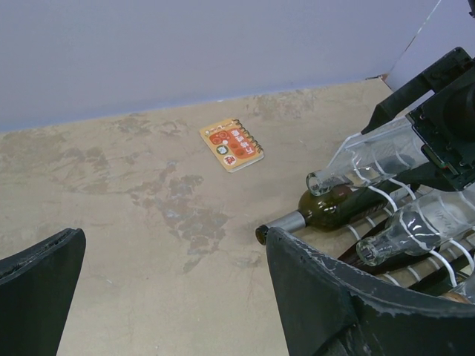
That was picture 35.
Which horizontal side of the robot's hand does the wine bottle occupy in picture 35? right
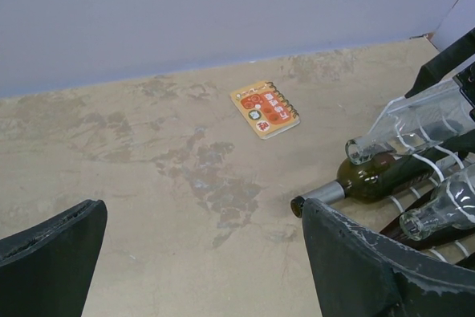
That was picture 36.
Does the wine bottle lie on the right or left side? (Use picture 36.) right
